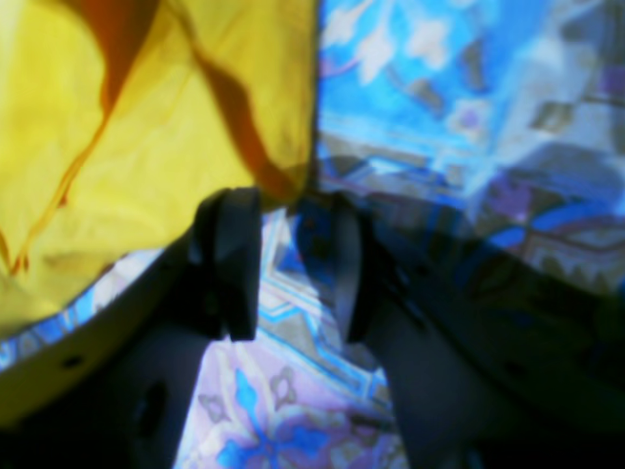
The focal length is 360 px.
<question>Camera-to-pixel (x=603, y=260) range, in cm? Answer in a sentence.</question>
<answer>The range from the camera to pixel (x=603, y=260) is 9.8 cm.</answer>
<question>Has pixel (x=500, y=69) got more than 6 cm of space between it and the camera?</question>
<answer>Yes.</answer>
<question>Depth estimate for pixel (x=273, y=79), please. (in cm) Answer in a sentence.</question>
<answer>The depth at pixel (x=273, y=79) is 13.7 cm.</answer>
<question>Depth estimate for pixel (x=196, y=342), please. (in cm) Answer in a sentence.</question>
<answer>The z-distance from the camera to pixel (x=196, y=342) is 8.5 cm.</answer>
